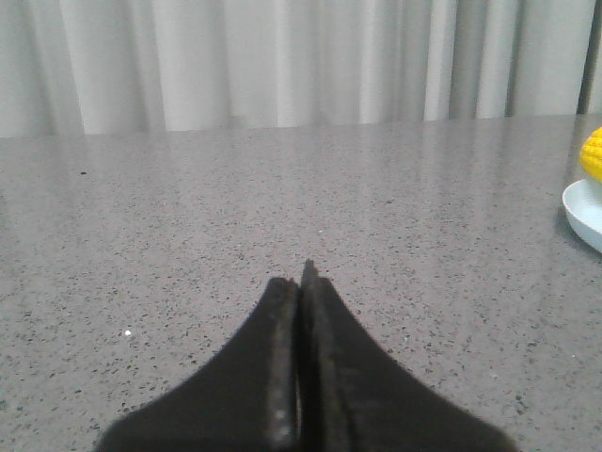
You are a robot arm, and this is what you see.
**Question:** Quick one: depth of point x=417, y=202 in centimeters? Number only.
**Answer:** 42.0

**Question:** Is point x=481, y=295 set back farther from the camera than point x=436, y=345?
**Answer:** yes

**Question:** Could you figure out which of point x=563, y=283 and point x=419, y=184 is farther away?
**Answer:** point x=419, y=184

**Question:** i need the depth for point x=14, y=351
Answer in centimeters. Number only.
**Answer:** 24.8

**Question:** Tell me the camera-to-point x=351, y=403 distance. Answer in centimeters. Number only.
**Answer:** 6.3

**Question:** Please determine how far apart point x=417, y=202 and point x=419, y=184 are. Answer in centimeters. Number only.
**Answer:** 5.0

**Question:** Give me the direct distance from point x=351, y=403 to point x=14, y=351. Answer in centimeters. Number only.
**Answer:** 25.0

